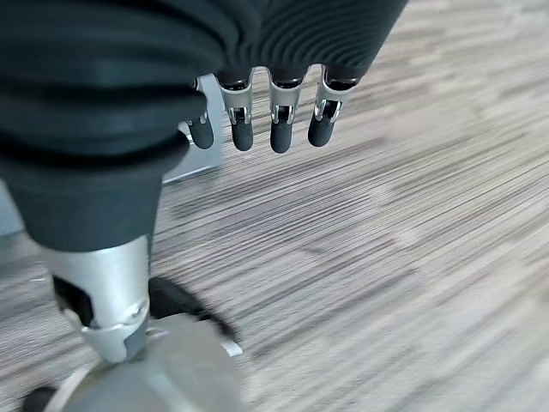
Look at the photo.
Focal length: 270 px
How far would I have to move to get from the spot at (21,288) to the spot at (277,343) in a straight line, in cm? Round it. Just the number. 40
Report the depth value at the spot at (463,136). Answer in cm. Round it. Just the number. 67
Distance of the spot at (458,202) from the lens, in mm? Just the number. 605
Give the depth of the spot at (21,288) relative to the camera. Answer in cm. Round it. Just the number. 40
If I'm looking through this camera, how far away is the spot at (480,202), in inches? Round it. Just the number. 24
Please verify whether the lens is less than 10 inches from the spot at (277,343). nope
